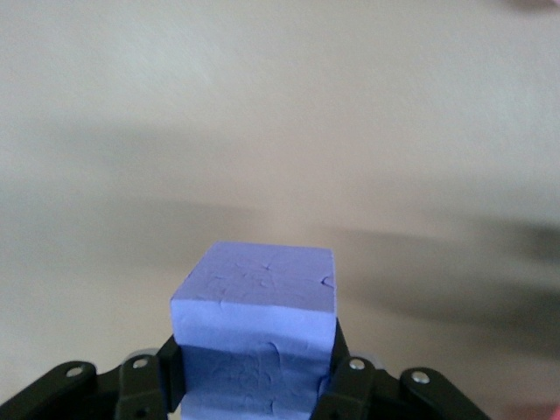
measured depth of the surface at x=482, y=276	28.7 cm
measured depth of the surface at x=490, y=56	24.2 cm
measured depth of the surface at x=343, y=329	32.0 cm
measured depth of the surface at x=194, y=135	29.0 cm
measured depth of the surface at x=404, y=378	10.7 cm
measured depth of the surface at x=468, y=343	30.5 cm
